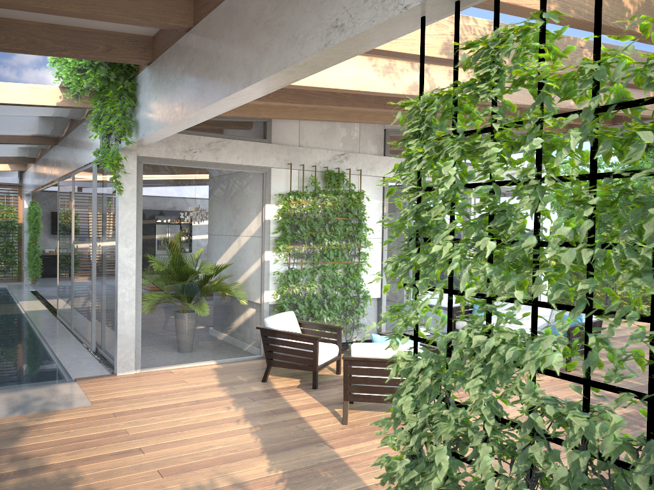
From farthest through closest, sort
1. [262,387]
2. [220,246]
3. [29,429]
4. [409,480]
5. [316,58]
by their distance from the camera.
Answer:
[220,246]
[262,387]
[29,429]
[316,58]
[409,480]

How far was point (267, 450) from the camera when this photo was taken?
4575mm

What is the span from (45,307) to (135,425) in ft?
28.4

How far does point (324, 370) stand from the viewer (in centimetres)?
724

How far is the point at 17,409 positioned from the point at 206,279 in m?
2.66

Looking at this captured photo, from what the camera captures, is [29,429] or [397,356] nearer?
[397,356]

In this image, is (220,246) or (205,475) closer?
(205,475)

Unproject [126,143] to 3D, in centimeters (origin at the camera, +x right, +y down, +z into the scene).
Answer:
(-211, -108, 598)

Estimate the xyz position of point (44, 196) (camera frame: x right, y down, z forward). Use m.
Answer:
(-9.97, -1.70, 19.98)

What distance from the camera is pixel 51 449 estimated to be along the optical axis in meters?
4.52

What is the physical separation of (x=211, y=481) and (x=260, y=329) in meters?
2.69

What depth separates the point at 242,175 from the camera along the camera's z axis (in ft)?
25.1

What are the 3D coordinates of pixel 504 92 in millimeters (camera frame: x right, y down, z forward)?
(629, -541, 2011)

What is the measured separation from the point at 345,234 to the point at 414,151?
6.10m

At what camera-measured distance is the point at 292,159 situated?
8.00 meters

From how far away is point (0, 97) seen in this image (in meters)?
7.17

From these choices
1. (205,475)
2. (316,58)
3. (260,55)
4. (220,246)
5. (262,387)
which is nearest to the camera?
(316,58)

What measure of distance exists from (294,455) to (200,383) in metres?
2.38

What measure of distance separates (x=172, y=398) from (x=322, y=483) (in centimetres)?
250

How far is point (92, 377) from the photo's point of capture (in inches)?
264

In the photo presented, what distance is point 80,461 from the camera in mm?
4295

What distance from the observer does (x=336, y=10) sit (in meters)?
2.79

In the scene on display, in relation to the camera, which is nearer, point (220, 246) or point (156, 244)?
point (156, 244)
